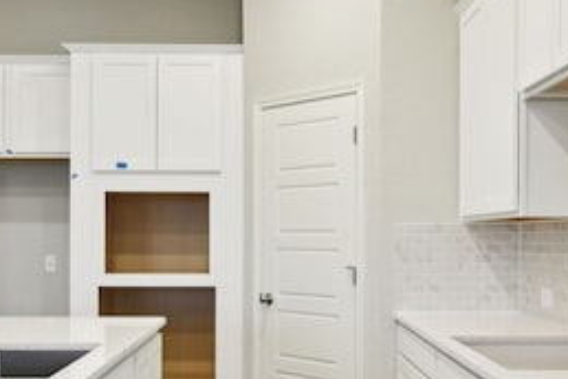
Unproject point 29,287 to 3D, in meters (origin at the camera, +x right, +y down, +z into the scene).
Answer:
(-1.78, 0.69, 4.88)

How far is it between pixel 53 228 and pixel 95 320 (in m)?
1.77

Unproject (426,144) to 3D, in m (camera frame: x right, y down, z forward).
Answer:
(0.76, -0.23, 3.70)

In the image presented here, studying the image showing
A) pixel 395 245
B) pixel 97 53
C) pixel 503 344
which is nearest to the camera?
pixel 503 344

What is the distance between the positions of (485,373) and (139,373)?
1483 millimetres

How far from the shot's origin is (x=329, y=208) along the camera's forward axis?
3800mm

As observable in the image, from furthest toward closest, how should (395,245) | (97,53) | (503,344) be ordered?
(97,53)
(395,245)
(503,344)

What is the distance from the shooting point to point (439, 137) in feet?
12.2

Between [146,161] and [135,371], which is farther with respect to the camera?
[146,161]

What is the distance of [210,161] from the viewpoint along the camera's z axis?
4.25 metres

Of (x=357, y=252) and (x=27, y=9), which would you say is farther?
(x=27, y=9)

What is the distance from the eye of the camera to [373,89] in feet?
12.1

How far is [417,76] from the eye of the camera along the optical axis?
372 centimetres

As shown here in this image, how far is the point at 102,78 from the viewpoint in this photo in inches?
170

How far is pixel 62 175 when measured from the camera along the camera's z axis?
492cm

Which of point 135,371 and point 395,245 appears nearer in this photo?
point 135,371

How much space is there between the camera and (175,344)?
178 inches

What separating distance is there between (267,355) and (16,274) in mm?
1994

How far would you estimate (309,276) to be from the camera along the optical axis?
387cm

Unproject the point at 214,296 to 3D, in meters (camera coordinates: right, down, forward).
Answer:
(-0.45, 0.71, 4.52)

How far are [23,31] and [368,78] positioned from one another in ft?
8.69

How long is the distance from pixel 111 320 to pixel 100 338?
619 millimetres

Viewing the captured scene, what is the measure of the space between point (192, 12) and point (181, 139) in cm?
116
